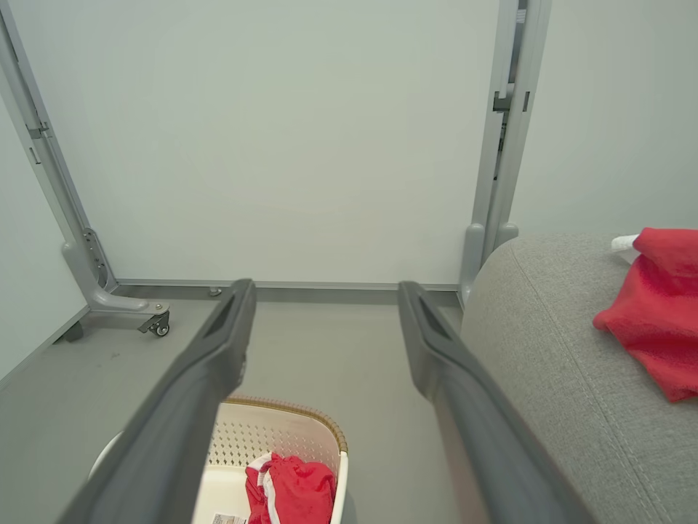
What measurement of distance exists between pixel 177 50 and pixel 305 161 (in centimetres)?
32.5

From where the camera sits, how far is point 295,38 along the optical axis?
0.635 meters

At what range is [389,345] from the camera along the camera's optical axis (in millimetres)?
794

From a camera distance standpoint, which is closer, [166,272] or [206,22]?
[206,22]

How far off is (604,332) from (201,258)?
32.10 inches

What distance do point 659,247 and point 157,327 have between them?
0.892m

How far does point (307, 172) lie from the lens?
756mm

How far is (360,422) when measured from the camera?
2.057ft

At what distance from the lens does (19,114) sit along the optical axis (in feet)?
2.046

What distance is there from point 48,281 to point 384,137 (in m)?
0.775

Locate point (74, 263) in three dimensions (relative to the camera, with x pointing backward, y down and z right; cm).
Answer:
(-75.8, 0.3, -63.2)

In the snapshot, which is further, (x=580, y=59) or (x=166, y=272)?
(x=166, y=272)

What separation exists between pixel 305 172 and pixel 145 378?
1.827 ft

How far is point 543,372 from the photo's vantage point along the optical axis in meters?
0.341

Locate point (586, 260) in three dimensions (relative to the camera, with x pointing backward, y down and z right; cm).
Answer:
(-42.4, -0.2, 26.6)

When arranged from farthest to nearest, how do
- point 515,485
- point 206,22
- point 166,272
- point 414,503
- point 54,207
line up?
point 166,272, point 54,207, point 206,22, point 414,503, point 515,485

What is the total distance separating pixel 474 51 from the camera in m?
0.637

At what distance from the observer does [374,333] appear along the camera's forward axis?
83.1 cm

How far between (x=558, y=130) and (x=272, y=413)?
27.50 inches

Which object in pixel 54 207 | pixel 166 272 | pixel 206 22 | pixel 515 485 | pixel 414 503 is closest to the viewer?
pixel 515 485

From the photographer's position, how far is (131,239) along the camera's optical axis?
862 mm

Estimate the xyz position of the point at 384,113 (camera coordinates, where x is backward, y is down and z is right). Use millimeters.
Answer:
(-693, -286, 69)

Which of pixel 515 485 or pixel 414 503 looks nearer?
pixel 515 485
